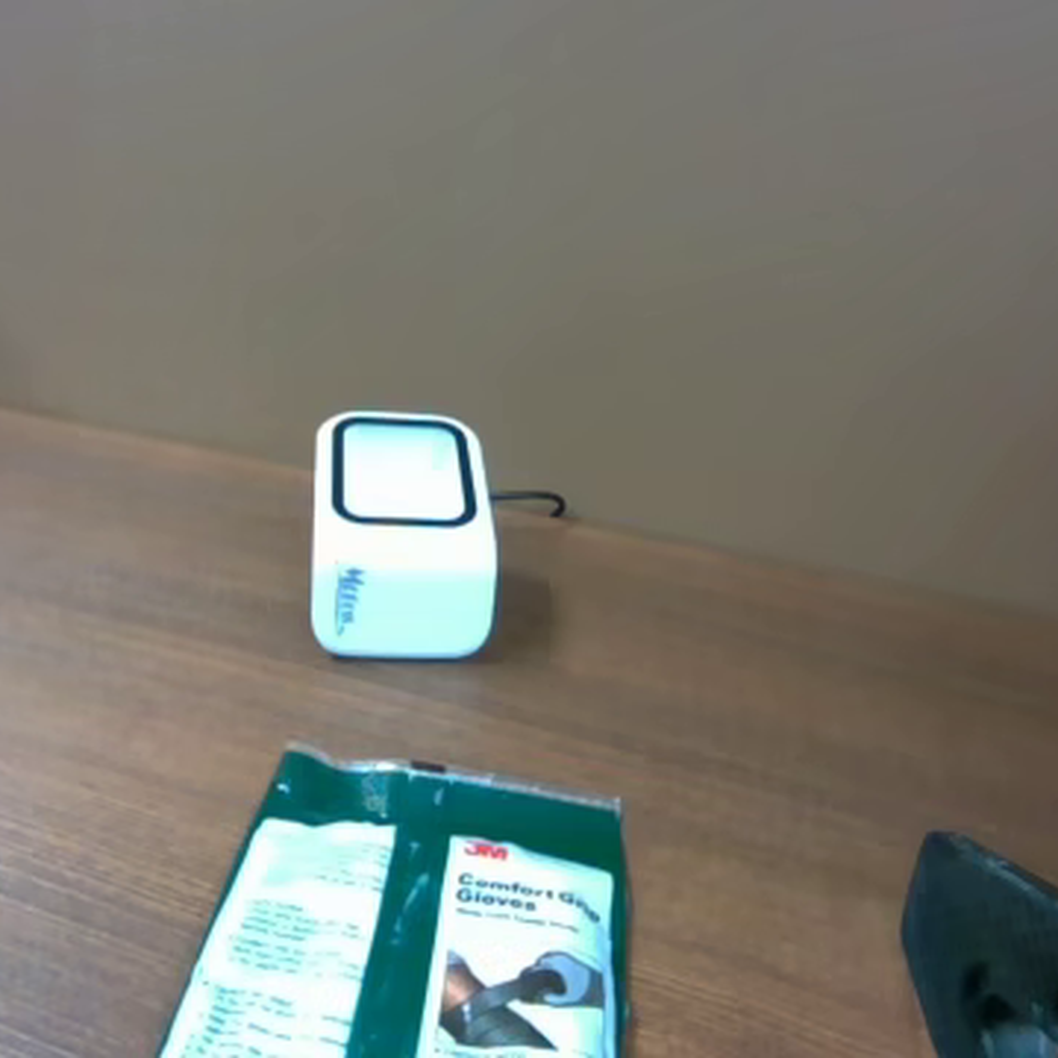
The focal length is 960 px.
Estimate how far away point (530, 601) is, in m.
0.54
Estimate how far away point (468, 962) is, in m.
0.30
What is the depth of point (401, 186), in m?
0.59
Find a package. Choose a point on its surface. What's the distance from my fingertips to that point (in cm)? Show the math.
Where the fingertips would meet: at (443, 876), depth ≈ 9.5 cm
Package: at (418, 921), depth ≈ 30.8 cm
Forward = object depth - fingertip depth = 30.8 - 9.5 = 21.3 cm
Right of the fingertips ≈ -0.9 cm
Down from the fingertips ≈ 9.3 cm
Distance = sqrt(forward^2 + right^2 + down^2) = sqrt(21.3^2 + (-0.9)^2 + 9.3^2) = 23.3 cm
